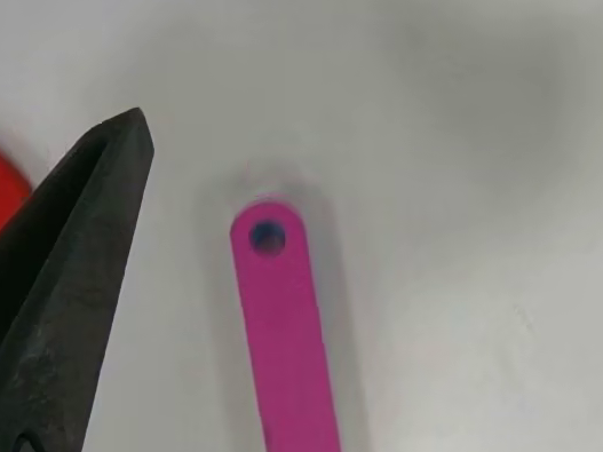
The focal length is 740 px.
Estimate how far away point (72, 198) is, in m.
0.098
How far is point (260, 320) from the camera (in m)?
0.196
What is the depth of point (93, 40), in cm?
19.7
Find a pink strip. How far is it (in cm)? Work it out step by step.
Pixel: (270, 239)
Edge pixels: (255, 389), (329, 377)
Apparent span = sqrt((329 - 255)^2 + (389 - 377)^2) = 75 px
Actual span ≈ 2.0 cm
Distance from the camera = focal length * actual span / apparent span = 740 * 2.0 / 75 = 19.7 cm
